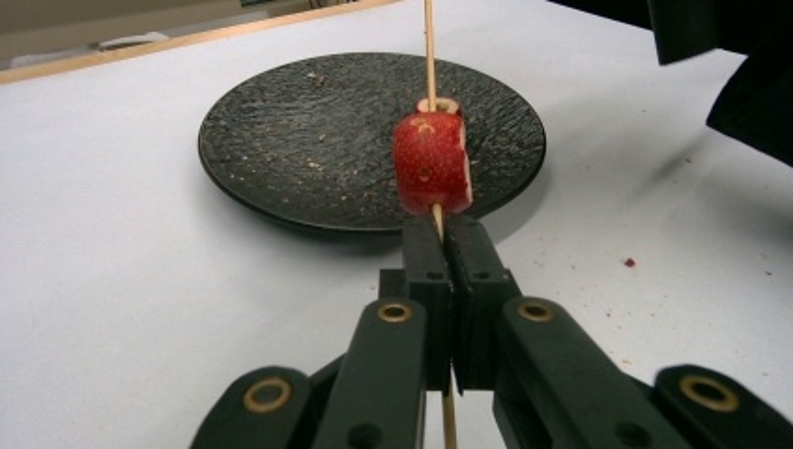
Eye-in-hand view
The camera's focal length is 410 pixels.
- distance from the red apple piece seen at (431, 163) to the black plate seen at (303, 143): 5.7 inches
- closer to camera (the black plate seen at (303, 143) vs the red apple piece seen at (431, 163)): the red apple piece
